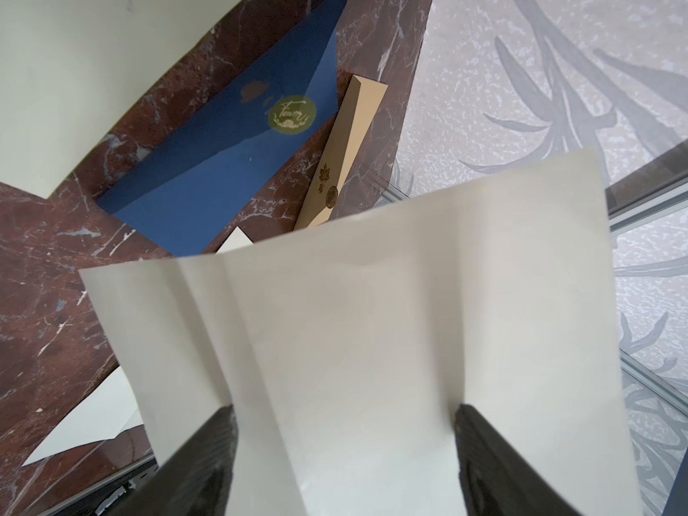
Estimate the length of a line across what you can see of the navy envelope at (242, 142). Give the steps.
Actual size ≈ 21.8 cm
Opposite edges: (141, 233), (335, 60)
Apparent size = sqrt((335 - 141)^2 + (233 - 60)^2) = 260 px
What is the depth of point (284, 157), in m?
0.299
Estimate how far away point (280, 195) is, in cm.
33.7
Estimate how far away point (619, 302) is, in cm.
61.8
